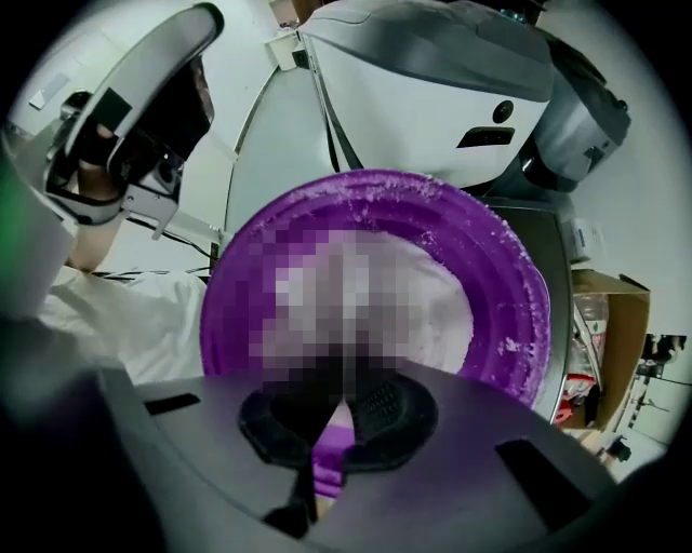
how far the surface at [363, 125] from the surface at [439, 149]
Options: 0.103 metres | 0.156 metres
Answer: 0.156 metres
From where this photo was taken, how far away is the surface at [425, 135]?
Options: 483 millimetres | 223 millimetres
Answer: 223 millimetres
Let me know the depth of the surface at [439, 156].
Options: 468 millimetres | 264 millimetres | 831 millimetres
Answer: 264 millimetres
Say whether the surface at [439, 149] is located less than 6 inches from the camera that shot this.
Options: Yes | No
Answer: No
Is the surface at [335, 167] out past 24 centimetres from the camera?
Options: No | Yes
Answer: Yes
